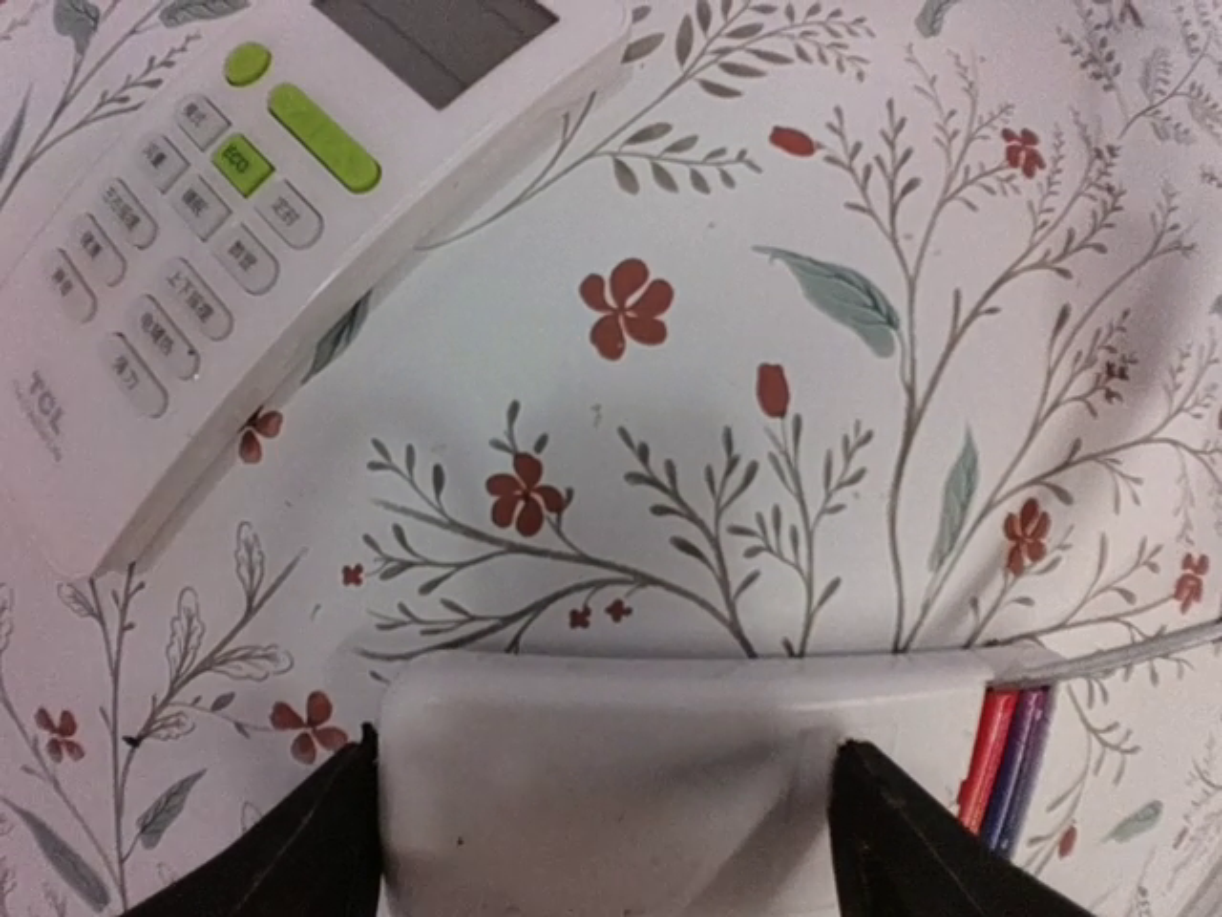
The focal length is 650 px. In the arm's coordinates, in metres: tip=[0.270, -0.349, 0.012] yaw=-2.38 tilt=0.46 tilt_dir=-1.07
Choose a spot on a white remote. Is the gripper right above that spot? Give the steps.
White remote: pixel (333, 125)
Going straight down, the gripper lands at: (608, 780)
Gap right in the image ~ -0.043 m
Gap up in the image ~ 0.103 m
Image right, in the arm's axes = (cos(yaw), sin(yaw)) = (cos(-2.38), sin(-2.38)) = (-0.724, -0.690)
Image up, in the arm's axes = (-sin(yaw), cos(yaw)) = (0.690, -0.724)
Move = gap right * image right + gap up * image up = -0.043 * (-0.724, -0.690) + 0.103 * (0.690, -0.724) = (0.102, -0.045) m
Goal = tip + move = (0.270, -0.349) + (0.102, -0.045) = (0.372, -0.394) m
Length of the move = sqrt(0.102**2 + (-0.045)**2) = 0.111 m
Lined up (within 0.02 m)? 0.111 >= 0.02, so no
